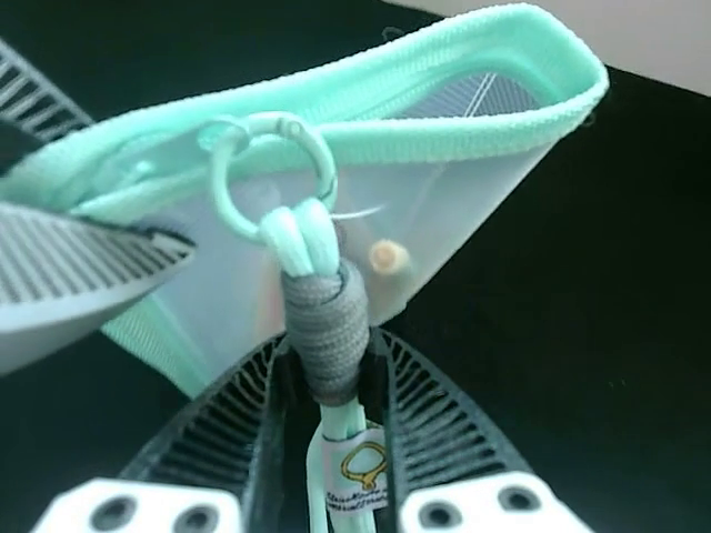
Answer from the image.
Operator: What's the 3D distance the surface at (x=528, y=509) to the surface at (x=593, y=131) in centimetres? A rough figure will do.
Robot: 36 cm
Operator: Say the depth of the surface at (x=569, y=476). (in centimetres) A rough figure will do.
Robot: 25 cm
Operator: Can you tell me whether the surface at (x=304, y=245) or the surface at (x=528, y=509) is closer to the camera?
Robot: The surface at (x=528, y=509)
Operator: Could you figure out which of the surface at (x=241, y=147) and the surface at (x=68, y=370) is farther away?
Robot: The surface at (x=68, y=370)
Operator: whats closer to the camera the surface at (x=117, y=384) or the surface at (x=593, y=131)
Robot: The surface at (x=117, y=384)
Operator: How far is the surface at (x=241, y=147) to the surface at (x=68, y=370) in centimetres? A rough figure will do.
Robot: 25 cm
